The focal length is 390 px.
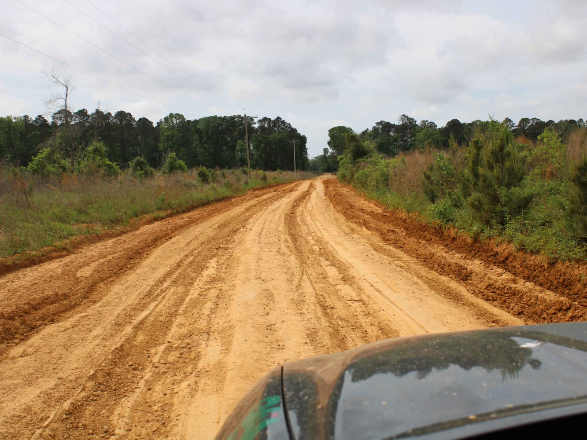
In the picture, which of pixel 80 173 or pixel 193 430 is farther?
pixel 80 173

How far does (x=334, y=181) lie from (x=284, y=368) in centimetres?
4177

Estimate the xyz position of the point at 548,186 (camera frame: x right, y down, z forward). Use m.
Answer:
(5.61, -0.73, 8.61)

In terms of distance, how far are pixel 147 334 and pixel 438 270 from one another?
5.20 m

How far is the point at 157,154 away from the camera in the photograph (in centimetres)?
7745

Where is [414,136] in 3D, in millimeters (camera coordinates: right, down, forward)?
(24855, -17147, 79717)

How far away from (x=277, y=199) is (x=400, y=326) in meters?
17.1

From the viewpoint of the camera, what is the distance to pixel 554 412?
3.76 ft

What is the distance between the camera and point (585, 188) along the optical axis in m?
6.65

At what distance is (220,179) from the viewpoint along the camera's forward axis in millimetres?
31909

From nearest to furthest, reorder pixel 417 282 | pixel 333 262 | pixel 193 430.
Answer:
pixel 193 430, pixel 417 282, pixel 333 262

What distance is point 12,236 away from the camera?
8.58 m

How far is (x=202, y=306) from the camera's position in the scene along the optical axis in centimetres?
564

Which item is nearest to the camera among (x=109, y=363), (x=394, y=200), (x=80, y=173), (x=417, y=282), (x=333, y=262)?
(x=109, y=363)

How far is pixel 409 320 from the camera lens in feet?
16.3

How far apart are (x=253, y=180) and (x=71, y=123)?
18.1 m

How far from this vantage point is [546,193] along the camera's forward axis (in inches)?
333

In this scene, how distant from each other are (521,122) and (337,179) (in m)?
22.8

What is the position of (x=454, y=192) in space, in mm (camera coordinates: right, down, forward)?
(4668, -810, 11263)

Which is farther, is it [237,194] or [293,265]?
[237,194]

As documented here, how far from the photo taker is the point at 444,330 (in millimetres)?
4674

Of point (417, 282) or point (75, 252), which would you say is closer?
point (417, 282)

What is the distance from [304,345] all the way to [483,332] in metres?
2.60
